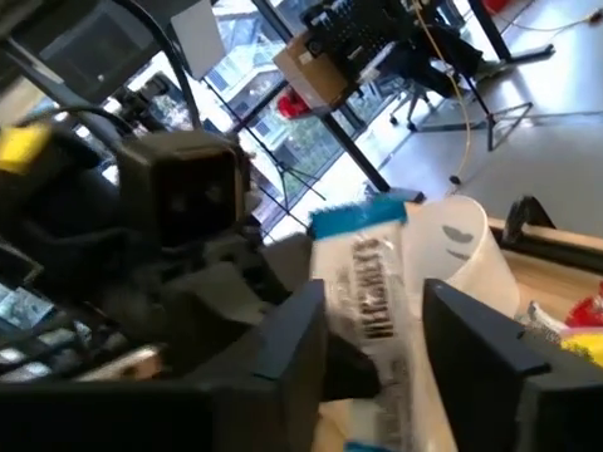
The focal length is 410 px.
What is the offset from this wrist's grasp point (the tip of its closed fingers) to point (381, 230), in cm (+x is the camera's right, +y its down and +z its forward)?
(0.4, -1.7, 2.0)

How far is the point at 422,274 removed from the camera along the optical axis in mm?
514

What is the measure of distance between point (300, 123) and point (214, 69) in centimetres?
80.7

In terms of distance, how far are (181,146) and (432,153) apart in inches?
108.66

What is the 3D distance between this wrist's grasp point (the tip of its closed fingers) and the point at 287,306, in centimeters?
3.2

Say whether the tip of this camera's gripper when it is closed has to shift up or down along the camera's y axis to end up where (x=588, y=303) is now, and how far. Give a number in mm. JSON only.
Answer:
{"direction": "down", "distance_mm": 56}

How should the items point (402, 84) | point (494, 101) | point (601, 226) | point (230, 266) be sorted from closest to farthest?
point (230, 266), point (601, 226), point (494, 101), point (402, 84)

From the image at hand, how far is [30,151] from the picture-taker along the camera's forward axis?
20.4 centimetres

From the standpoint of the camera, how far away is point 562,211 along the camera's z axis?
1.595 m

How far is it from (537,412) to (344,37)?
2228 mm

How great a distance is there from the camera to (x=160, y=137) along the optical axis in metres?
0.194

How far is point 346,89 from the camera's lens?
7.149 ft

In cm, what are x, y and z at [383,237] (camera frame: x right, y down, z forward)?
(2.6, 0.4, 12.6)

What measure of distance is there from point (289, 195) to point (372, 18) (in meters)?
1.784

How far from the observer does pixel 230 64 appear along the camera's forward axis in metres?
3.343

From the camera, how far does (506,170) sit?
2.047m

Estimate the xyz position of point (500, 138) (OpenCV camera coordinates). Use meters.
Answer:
(1.164, -0.511, 2.274)

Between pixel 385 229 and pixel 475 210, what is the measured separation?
340 millimetres

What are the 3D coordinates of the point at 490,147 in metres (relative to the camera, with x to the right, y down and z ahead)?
(1.107, -0.460, 2.283)

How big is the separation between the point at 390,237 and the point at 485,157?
7.877 ft

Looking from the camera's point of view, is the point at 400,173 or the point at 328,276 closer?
the point at 328,276

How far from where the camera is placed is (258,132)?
3.483 m

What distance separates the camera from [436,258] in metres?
0.516

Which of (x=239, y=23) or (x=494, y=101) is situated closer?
(x=494, y=101)

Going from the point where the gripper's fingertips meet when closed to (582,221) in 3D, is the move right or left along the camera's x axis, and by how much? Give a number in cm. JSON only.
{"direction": "right", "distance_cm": 107.9}

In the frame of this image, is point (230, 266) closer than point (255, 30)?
Yes

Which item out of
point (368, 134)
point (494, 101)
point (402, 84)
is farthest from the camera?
point (368, 134)
